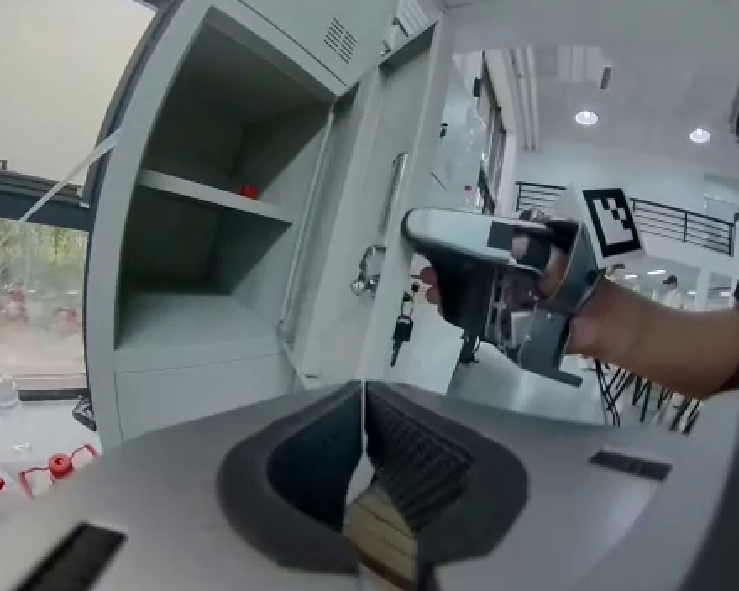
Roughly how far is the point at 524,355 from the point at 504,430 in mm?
120

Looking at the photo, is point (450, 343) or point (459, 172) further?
point (450, 343)

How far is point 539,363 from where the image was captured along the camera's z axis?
0.546 ft

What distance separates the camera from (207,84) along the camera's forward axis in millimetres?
330

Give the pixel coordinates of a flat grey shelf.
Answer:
[217, 198]

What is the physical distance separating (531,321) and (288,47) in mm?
433

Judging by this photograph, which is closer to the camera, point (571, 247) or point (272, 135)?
point (571, 247)

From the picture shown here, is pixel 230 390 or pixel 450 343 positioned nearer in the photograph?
pixel 230 390

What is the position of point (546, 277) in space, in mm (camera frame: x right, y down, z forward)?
(126, -9, 161)

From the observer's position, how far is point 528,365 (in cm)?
16.8

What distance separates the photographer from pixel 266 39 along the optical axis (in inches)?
8.40

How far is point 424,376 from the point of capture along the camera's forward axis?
3.433 ft

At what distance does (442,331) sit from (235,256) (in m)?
0.854

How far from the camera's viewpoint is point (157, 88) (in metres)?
0.156

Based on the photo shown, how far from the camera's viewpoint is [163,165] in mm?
433

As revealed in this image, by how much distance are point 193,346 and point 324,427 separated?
295mm

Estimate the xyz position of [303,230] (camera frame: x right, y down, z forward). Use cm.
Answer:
(-10.7, -10.3, 38.9)

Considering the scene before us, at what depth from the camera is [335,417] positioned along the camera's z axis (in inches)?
3.57
